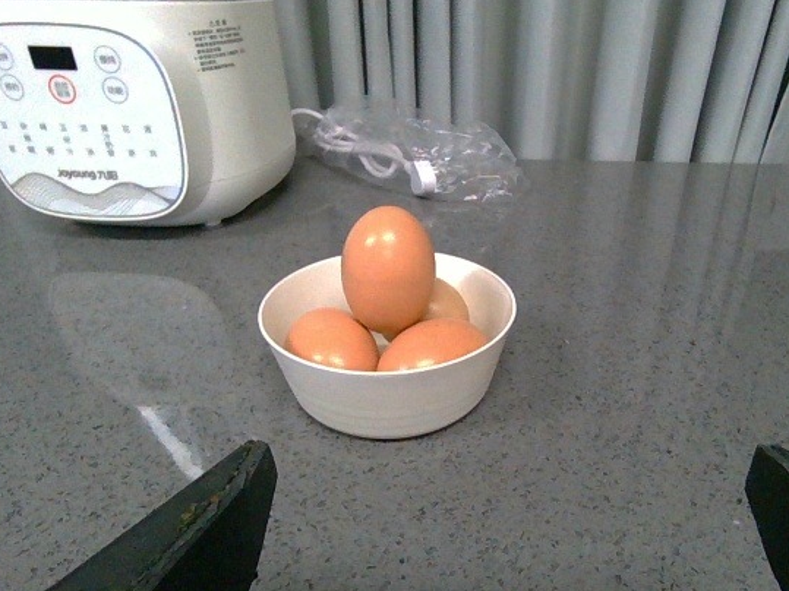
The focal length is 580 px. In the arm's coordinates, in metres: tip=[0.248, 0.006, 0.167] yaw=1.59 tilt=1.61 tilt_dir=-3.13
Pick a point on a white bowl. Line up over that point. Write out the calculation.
White bowl: at (398, 403)
Going straight down, the gripper lands: below the image
Gap right in the image ≈ -0.032 m
Gap up in the image ≈ 0.115 m
Image right, in the arm's axes = (cos(yaw), sin(yaw)) = (cos(1.59), sin(1.59)) = (-0.019, 1.000)
Image up, in the arm's axes = (-sin(yaw), cos(yaw)) = (-1.000, -0.019)
Move = gap right * image right + gap up * image up = -0.032 * (-0.019, 1.000) + 0.115 * (-1.000, -0.019) = (-0.114, -0.034) m
Goal = tip + move = (0.248, 0.006) + (-0.114, -0.034) = (0.134, -0.028) m
Length of the move = sqrt((-0.114)^2 + (-0.034)^2) = 0.119 m
Lined up before the move (within 0.02 m)? 0.119 >= 0.02, so no
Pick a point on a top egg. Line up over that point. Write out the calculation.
Top egg: at (388, 256)
Going straight down, the gripper lands: below the image
Gap right in the image ≈ -0.037 m
Gap up in the image ≈ 0.158 m
Image right, in the arm's axes = (cos(yaw), sin(yaw)) = (cos(1.59), sin(1.59)) = (-0.019, 1.000)
Image up, in the arm's axes = (-sin(yaw), cos(yaw)) = (-1.000, -0.019)
Move = gap right * image right + gap up * image up = -0.037 * (-0.019, 1.000) + 0.158 * (-1.000, -0.019) = (-0.157, -0.040) m
Goal = tip + move = (0.248, 0.006) + (-0.157, -0.040) = (0.091, -0.034) m
Length of the move = sqrt((-0.157)^2 + (-0.040)^2) = 0.162 m
Lined up before the move (within 0.02 m)? 0.162 >= 0.02, so no
